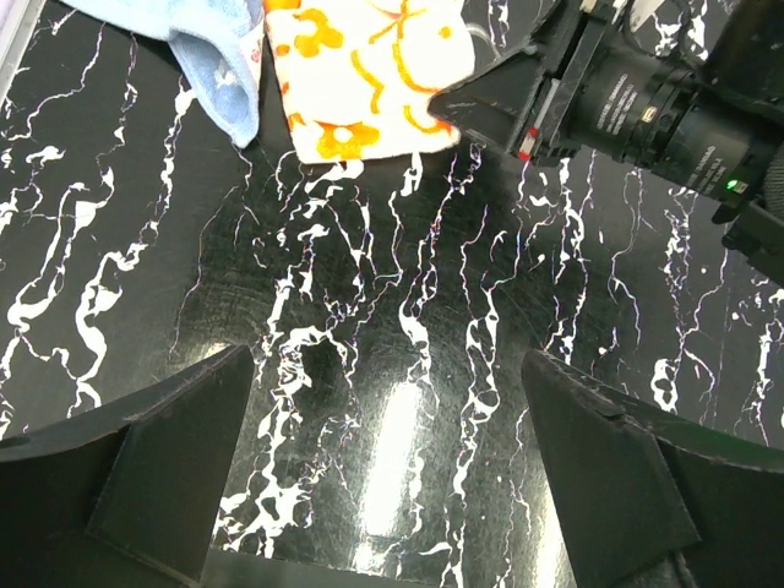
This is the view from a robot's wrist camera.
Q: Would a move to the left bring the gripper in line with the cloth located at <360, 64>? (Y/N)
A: Y
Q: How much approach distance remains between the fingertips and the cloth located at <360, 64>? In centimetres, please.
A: 27.5 cm from the fingertips.
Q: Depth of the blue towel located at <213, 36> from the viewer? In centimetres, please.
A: 30.4 cm or so.
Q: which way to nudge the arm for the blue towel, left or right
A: That's left.
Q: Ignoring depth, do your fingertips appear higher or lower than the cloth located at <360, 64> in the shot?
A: The fingertips are lower in the shot.
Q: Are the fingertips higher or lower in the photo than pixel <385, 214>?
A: In the photo, the fingertips appear lower than pixel <385, 214>.
